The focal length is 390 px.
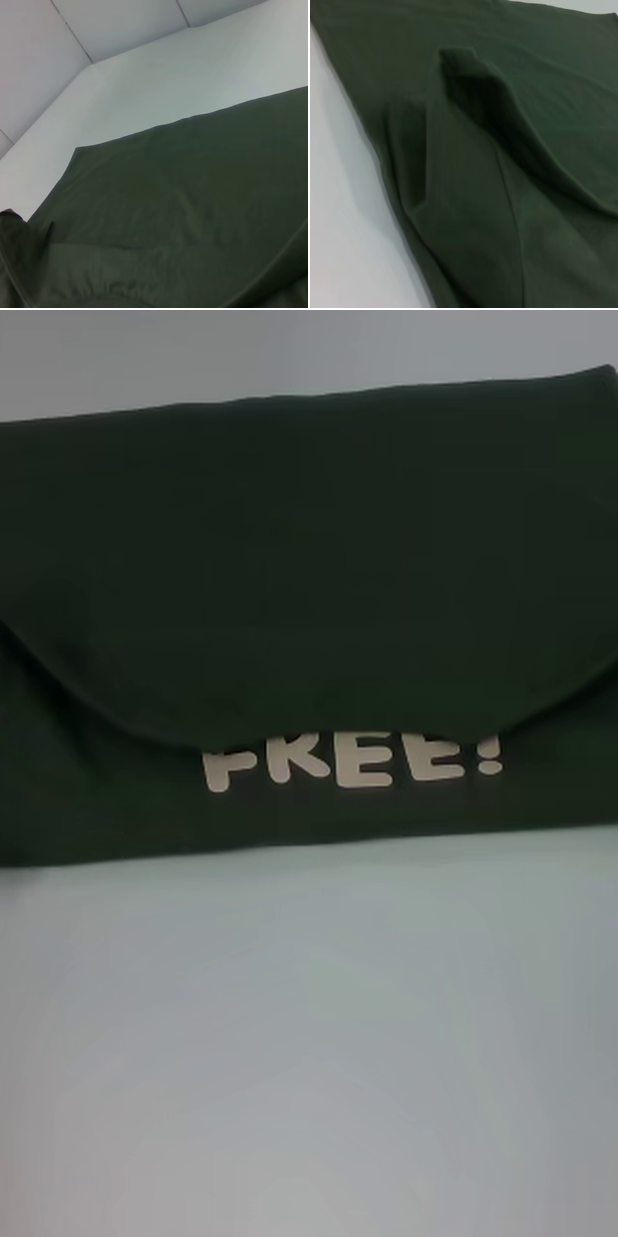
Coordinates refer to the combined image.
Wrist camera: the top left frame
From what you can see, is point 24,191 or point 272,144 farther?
point 24,191

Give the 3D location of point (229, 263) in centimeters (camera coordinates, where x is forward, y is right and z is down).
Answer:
(36.6, 7.1, 10.3)

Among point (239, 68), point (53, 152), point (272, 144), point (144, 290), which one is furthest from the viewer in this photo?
point (53, 152)

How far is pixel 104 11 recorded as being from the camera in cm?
108.6

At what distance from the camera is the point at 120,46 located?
1.15 metres

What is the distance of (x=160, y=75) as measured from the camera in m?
0.85

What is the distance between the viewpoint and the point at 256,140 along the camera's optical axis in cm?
49.2

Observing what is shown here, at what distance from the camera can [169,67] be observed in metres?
0.86

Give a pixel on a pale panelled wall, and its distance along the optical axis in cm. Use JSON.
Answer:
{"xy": [37, 77], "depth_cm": 111.1}

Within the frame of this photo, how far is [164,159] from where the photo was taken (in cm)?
57.5

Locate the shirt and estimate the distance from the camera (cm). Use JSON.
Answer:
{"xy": [203, 211], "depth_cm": 44.2}

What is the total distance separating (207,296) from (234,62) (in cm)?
47.2

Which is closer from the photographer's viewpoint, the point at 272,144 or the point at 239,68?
the point at 272,144

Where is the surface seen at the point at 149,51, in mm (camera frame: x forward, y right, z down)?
(1022, -12, -268)

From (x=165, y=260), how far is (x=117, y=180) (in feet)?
0.70

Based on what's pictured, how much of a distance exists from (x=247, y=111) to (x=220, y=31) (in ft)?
1.22

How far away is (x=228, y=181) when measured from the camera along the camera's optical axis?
18.10 inches

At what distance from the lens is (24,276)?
52.5 cm

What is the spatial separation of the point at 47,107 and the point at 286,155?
839 mm
